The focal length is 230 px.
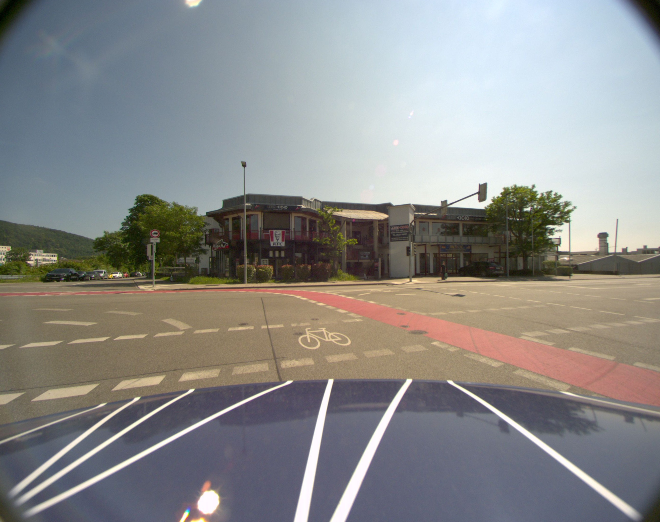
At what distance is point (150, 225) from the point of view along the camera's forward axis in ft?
71.6

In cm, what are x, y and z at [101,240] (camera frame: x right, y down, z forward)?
(-5883, -582, 5940)

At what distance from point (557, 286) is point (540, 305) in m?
9.53

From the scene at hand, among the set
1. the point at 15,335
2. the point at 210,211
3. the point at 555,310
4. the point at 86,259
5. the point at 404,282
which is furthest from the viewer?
the point at 86,259

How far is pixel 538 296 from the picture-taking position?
10.6 metres

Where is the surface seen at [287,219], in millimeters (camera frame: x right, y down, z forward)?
(-4664, -4715, 24608)

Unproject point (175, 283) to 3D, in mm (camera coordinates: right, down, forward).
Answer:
(-14099, 1784, 21007)

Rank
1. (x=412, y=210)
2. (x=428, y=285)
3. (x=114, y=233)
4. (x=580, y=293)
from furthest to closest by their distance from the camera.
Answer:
(x=114, y=233), (x=412, y=210), (x=428, y=285), (x=580, y=293)

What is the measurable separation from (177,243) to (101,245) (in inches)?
2238

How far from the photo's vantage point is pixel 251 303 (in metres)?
9.44

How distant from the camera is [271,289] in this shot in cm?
1575

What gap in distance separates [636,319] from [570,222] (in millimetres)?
30711

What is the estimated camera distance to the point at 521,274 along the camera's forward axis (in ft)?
93.0

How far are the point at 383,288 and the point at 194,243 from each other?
17815 millimetres

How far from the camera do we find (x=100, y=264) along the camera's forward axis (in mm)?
45587

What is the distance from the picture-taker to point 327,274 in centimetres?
1970

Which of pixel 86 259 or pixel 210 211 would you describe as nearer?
pixel 210 211

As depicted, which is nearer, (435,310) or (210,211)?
(435,310)

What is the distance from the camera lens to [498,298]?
32.8 feet

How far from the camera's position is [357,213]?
1069 inches

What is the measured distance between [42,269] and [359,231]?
45610mm

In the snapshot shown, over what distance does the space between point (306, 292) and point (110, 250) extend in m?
72.8

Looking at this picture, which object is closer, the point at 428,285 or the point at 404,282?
the point at 428,285
